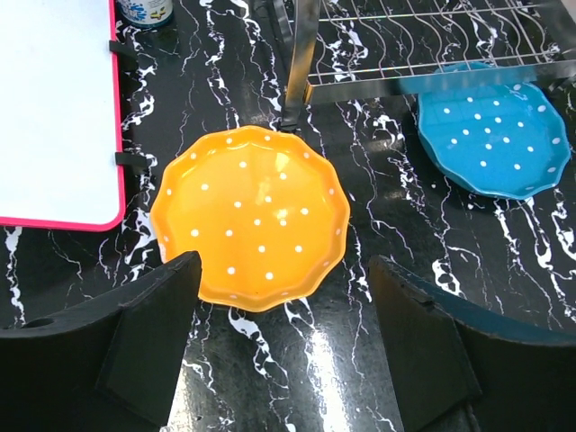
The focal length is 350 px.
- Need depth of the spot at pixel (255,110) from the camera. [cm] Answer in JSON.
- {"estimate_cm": 41.9}
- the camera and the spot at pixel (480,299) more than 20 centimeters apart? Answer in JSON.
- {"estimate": true}
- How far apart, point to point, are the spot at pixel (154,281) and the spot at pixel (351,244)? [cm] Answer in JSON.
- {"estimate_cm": 28.9}
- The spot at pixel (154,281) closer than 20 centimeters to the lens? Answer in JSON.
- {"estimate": true}
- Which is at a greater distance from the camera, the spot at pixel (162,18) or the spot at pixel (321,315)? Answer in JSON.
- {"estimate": "spot at pixel (162,18)"}
